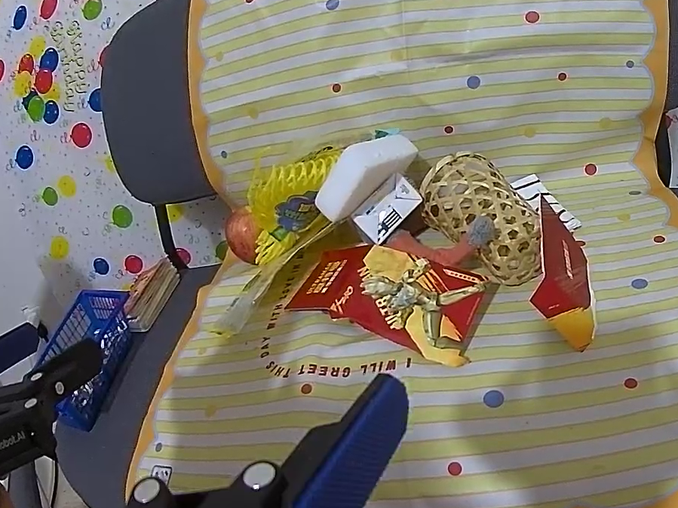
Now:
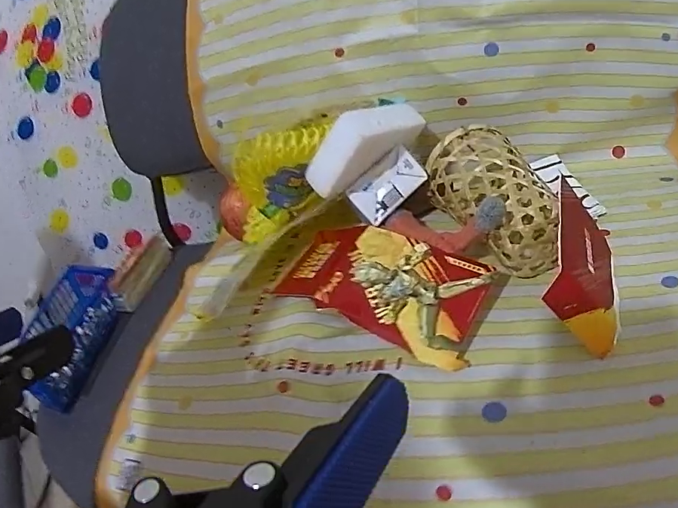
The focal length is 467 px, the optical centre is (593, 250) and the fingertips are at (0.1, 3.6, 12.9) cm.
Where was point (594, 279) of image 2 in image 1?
[573, 284]
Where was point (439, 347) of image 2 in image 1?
[444, 346]
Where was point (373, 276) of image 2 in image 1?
[381, 288]
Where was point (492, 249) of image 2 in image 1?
[483, 262]
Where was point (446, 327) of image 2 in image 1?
[449, 329]
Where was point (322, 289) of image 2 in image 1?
[336, 302]
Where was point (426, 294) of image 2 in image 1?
[429, 302]
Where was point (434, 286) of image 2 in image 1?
[436, 295]
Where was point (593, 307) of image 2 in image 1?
[574, 306]
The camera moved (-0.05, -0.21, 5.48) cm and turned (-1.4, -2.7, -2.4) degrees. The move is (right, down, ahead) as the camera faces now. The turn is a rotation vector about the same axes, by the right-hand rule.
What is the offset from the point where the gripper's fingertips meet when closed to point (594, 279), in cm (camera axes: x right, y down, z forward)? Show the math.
In image 1: (573, 284)
Lens distortion: small
Corrected for the turn = (573, 284) rotated by (1.4, 2.7, 2.4) degrees = (594, 272)
Shift in y = 272 - 279 = -7 px, too small to triangulate
Depth ≈ 29.8 cm
Right of the camera = (x - centre x) × depth / focal length = (594 - 593) × 29.8 / 467 = 0.1 cm
Down from the camera = (y - centre y) × depth / focal length = (279 - 250) × 29.8 / 467 = 1.9 cm
Offset = (right, down, depth) - fingertips = (0.1, 1.9, 29.8) - (0.1, 3.6, 12.9) = (0.0, -1.7, 16.9) cm
Is that point where the fingertips would close? no
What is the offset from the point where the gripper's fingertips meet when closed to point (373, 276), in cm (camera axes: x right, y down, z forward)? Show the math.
In image 1: (381, 288)
Lens distortion: significant, but it mostly cancels in the depth
Corrected for the turn = (381, 288) rotated by (1.4, 2.7, 2.4) degrees = (406, 268)
Shift in x = 406 - 373 = 33 px
Pixels from centre = 406 - 593 = -187 px
Depth = (focal length × move right - pixels from centre × move ahead) / shift = (467 × (-0.05) - (-187) × 5.48) / 33 = (-23.35 - (-1024.76)) / 33 = 1001.41 / 33 = 30.3 cm
Right of the camera ≈ -15.6 cm
Down from the camera ≈ 1.8 cm
Offset = (right, down, depth) - fingertips = (-15.6, 1.8, 30.3) - (0.1, 3.6, 12.9) = (-15.7, -1.8, 17.4) cm
Is that point where the fingertips would close? no
